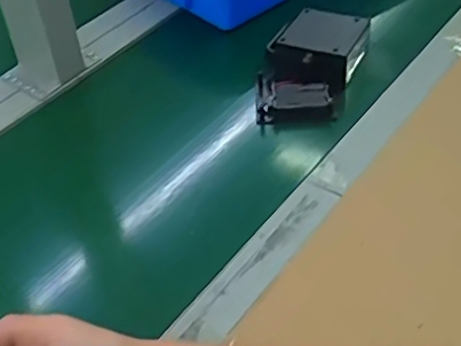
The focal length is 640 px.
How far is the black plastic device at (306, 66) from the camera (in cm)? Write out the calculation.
Opposite edges: (312, 8), (313, 116)
Real span ≈ 11.6 cm
Span in the image = √((313 − 312)² + (116 − 8)²) = 108 px
Depth = focal length × real span / span in the image = 640 × 11.6 / 108 = 68.7 cm
